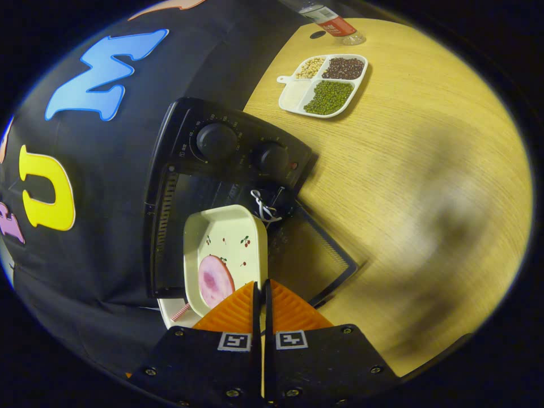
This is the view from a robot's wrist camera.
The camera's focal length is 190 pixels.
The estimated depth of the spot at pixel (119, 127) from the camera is 290 mm.
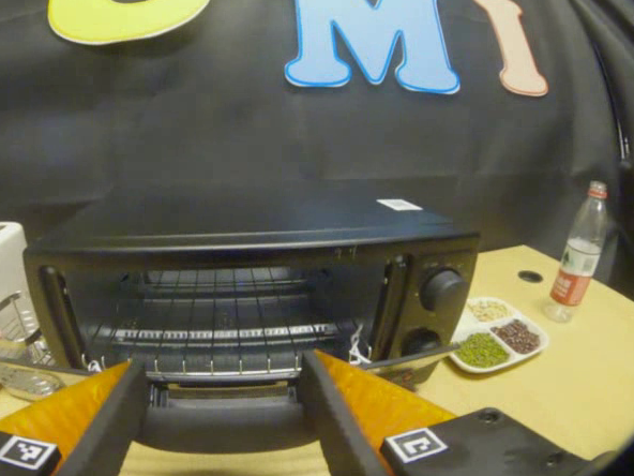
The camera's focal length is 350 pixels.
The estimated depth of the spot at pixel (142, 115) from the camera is 448 mm.
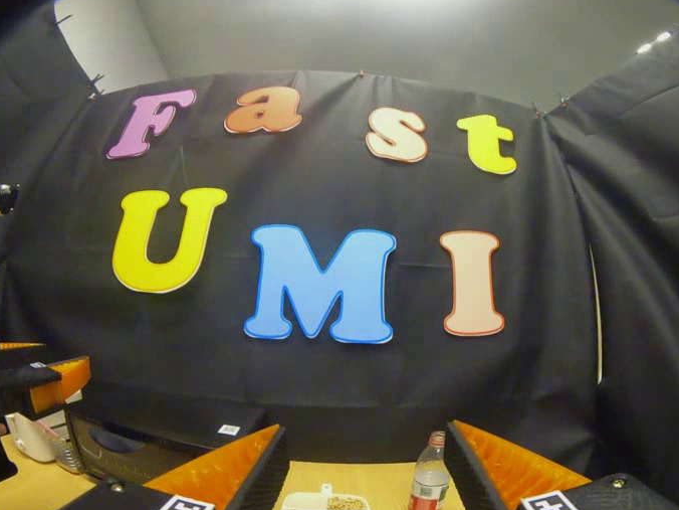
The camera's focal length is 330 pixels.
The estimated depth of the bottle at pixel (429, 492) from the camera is 351 mm.
